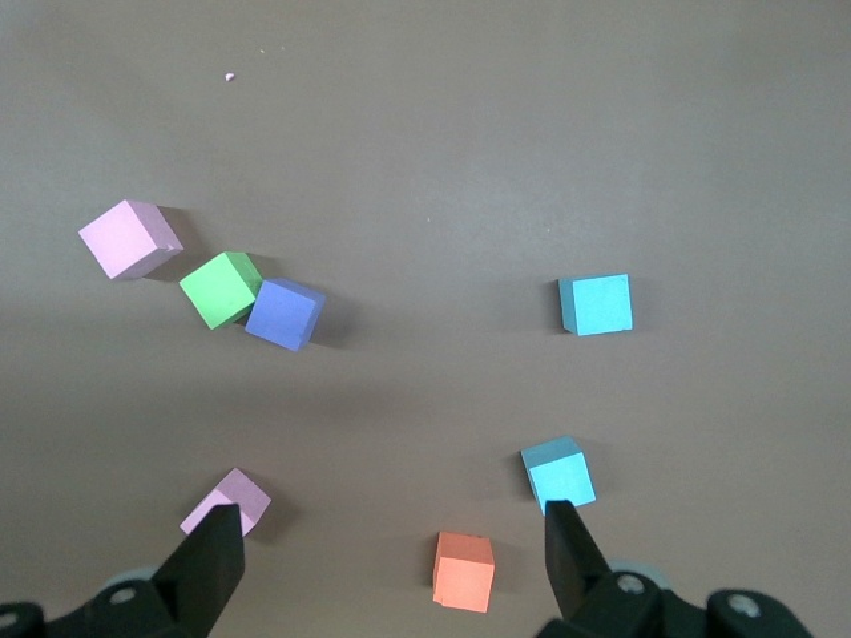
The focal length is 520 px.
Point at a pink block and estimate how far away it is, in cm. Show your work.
Location: (130, 239)
Edge pixels: (99, 261), (164, 218)
Span in pixels = sqrt((164 - 99)**2 + (261 - 218)**2) = 78 px
Physical span ~ 8.2 cm
Distance from the camera = focal length * physical span / span in pixels = 520 * 8.2 / 78 = 54.7 cm
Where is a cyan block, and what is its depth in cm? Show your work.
Location: (595, 302)
Edge pixels: (563, 308), (629, 302)
Span in pixels = sqrt((629 - 563)**2 + (308 - 302)**2) = 66 px
Physical span ~ 6.8 cm
Distance from the camera = focal length * physical span / span in pixels = 520 * 6.8 / 66 = 53.6 cm
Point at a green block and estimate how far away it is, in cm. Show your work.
Location: (222, 289)
Edge pixels: (197, 308), (256, 267)
Span in pixels = sqrt((256 - 197)**2 + (308 - 267)**2) = 72 px
Physical span ~ 7.7 cm
Distance from the camera = focal length * physical span / span in pixels = 520 * 7.7 / 72 = 55.6 cm
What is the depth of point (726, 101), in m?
0.569
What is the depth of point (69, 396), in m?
0.609
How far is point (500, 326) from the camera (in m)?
0.599
